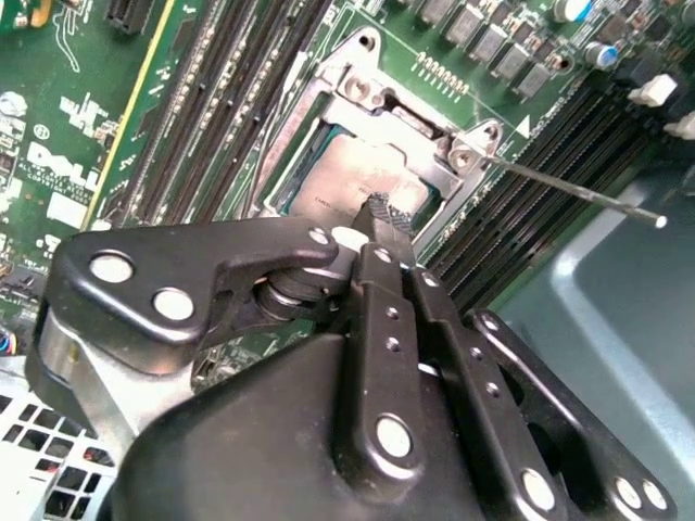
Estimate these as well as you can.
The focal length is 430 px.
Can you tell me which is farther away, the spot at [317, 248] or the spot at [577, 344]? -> The spot at [577, 344].
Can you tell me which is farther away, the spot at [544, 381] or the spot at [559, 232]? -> The spot at [559, 232].
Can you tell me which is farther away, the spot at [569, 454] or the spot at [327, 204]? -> The spot at [327, 204].
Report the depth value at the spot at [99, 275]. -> 6.6 centimetres.
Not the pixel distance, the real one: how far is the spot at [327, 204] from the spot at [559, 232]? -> 9.9 centimetres.
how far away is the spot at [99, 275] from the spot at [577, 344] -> 16.2 centimetres.
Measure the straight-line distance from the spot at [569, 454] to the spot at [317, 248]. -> 7.3 centimetres.
